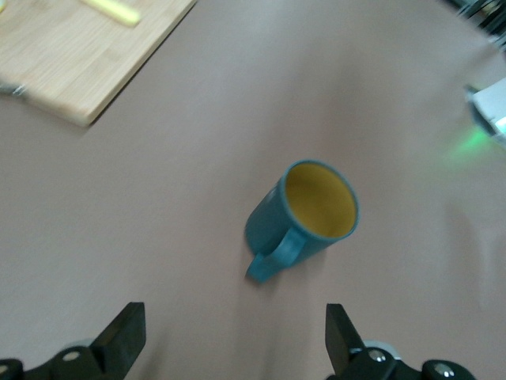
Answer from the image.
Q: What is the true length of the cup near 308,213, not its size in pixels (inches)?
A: 4.5 inches end to end.
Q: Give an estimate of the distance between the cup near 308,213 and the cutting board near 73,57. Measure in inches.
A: Approximately 11.8 inches.
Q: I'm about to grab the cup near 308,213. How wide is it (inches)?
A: 2.6 inches or so.
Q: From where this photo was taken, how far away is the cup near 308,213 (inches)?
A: It's roughly 12.7 inches from the lens.
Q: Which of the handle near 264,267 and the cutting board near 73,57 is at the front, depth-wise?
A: Looks like the handle.
